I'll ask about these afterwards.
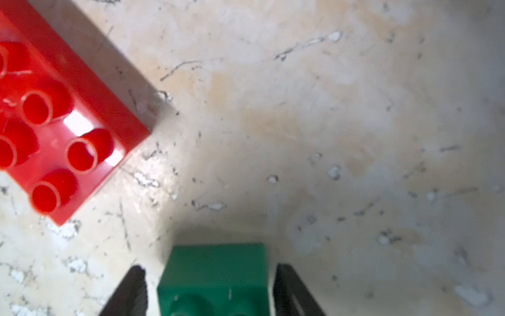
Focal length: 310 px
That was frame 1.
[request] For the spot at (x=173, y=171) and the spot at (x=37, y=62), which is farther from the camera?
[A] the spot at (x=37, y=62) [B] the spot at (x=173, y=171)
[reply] B
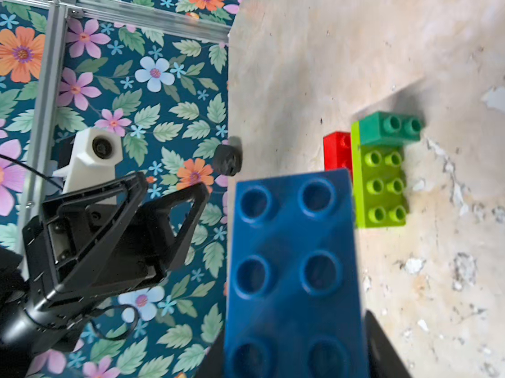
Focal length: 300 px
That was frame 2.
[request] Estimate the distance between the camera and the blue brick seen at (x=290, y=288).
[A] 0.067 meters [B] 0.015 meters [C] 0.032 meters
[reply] A
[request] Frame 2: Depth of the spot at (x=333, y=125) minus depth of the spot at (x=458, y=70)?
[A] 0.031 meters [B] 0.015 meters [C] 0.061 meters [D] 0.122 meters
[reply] D
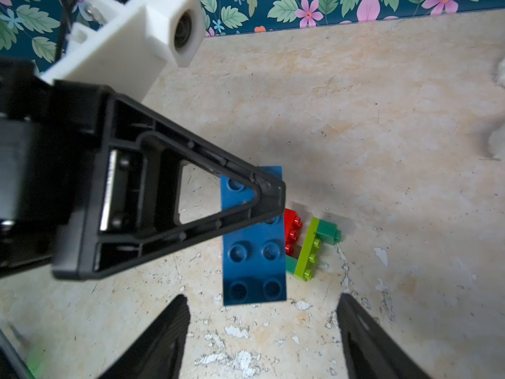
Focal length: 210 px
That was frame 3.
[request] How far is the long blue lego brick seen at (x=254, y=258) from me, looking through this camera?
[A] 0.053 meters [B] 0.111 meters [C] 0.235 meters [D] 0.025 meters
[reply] B
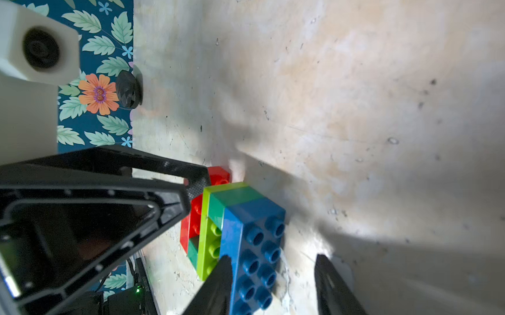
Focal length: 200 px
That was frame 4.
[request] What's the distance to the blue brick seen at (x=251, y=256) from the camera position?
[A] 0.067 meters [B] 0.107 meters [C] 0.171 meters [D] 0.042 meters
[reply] B
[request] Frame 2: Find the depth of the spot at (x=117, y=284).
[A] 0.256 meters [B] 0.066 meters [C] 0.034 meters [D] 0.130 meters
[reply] A
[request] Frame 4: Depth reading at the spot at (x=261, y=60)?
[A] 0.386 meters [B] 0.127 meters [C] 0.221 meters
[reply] B
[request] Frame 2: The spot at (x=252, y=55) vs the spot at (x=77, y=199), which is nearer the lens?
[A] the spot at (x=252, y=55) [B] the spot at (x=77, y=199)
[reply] B
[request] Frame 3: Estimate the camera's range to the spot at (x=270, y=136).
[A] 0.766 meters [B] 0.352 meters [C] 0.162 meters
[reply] B
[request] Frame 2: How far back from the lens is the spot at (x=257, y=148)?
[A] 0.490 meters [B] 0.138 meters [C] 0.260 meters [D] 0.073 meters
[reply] A
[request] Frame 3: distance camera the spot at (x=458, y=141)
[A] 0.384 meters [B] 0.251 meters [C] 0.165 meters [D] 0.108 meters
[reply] B
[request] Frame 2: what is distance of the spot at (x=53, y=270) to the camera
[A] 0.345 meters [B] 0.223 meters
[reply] B
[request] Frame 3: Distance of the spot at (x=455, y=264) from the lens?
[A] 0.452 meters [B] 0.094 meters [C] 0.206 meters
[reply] C
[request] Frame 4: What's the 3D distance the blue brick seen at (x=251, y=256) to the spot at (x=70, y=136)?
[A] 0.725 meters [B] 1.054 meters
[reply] A
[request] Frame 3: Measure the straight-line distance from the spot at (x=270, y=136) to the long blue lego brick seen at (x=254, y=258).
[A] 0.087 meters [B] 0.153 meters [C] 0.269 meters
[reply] C
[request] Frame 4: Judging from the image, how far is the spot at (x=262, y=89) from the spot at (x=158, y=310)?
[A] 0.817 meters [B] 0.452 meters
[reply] B
